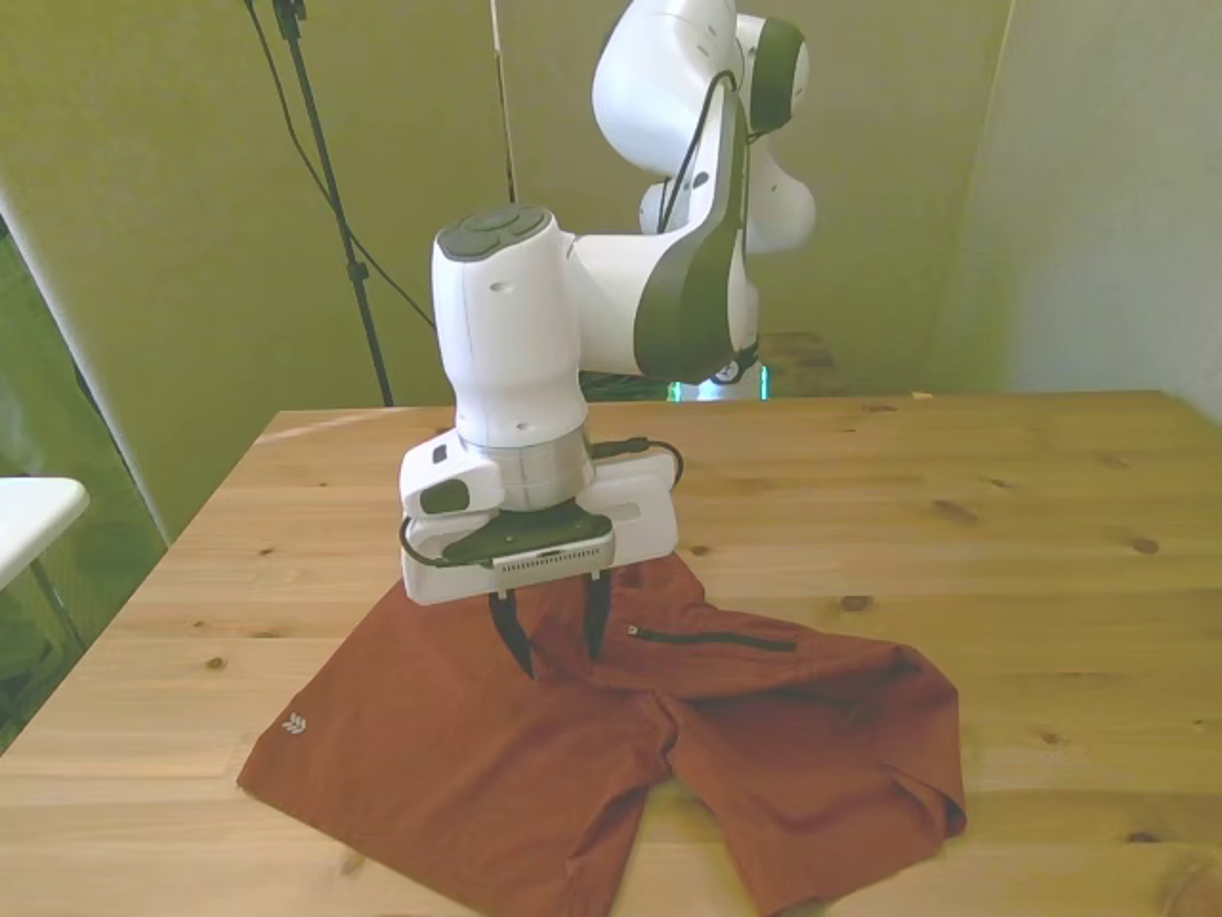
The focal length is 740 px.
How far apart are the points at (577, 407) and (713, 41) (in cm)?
35.8
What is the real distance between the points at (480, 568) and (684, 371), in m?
0.197
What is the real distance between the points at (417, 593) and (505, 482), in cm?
11.6
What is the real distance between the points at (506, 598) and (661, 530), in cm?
12.5
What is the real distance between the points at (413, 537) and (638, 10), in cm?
46.4
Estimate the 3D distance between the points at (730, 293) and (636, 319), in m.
0.061
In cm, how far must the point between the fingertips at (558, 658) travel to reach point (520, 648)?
4.1
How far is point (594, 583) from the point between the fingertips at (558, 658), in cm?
8.4
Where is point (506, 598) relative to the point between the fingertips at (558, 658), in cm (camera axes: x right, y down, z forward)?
-3.4, -5.8, -5.2
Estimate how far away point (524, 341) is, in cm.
42.5
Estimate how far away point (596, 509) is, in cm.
52.1
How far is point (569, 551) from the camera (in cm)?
53.0
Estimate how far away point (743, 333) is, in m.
0.492
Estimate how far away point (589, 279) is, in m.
0.481
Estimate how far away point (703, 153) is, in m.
0.534
